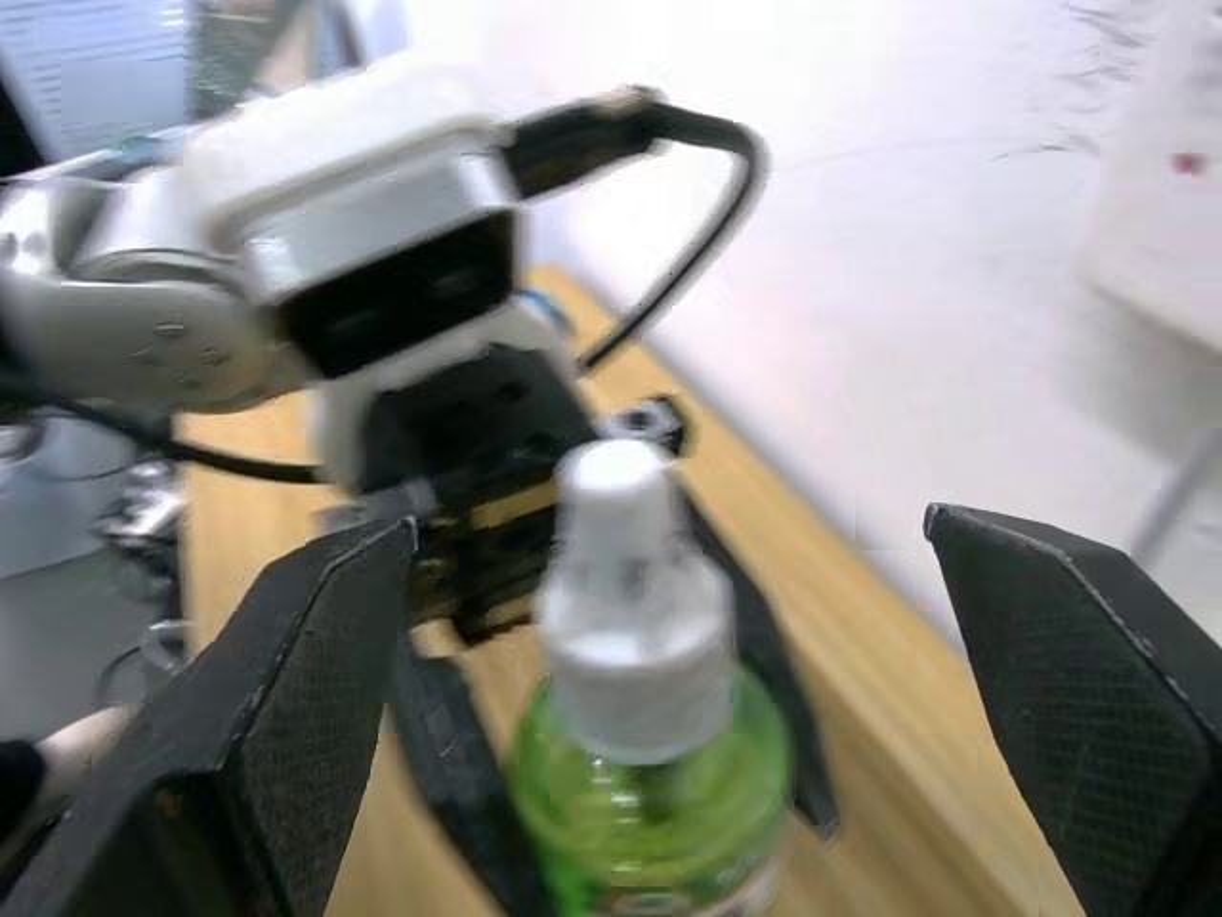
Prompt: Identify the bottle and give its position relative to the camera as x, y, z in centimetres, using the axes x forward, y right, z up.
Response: [11.1, 0.6, -4.5]

